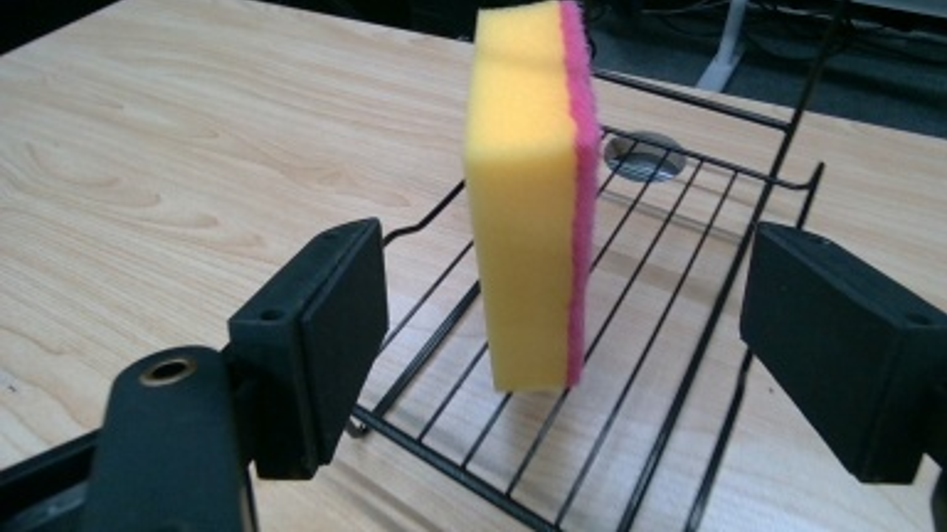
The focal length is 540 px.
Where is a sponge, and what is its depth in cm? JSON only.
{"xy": [531, 144], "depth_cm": 11.5}
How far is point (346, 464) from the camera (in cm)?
21.2
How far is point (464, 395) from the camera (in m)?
0.229
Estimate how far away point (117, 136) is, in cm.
37.3
